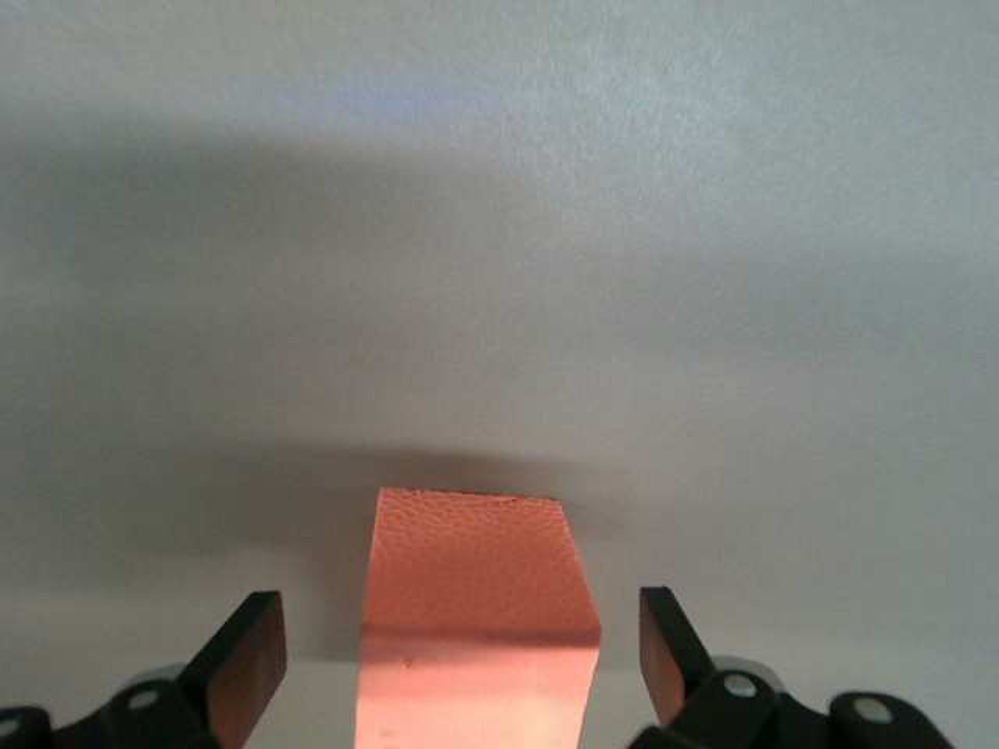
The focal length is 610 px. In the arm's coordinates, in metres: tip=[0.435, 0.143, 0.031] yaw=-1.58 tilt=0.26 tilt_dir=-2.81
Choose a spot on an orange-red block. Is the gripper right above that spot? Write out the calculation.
Orange-red block: pixel (479, 631)
Going straight down, the gripper lands at: (462, 596)
Gap right in the picture ≈ 0.004 m
Gap up in the picture ≈ 0.006 m (as if seen from straight overhead; perspective puts the point's pixel below the landing spot)
Picture right, in the arm's axes = (cos(yaw), sin(yaw)) = (cos(-1.58), sin(-1.58)) = (-0.009, -1.000)
Picture up, in the arm's axes = (-sin(yaw), cos(yaw)) = (1.000, -0.009)
Move = gap right * picture right + gap up * picture up = 0.004 * (-0.009, -1.000) + 0.006 * (1.000, -0.009) = (0.006, -0.004) m
New position = tip + move = (0.435, 0.143) + (0.006, -0.004) = (0.441, 0.139) m
Length of the move = sqrt(0.006^2 + (-0.004)^2) = 0.007 m
Lined up (within 0.02 m)? 0.007 < 0.02, so yes
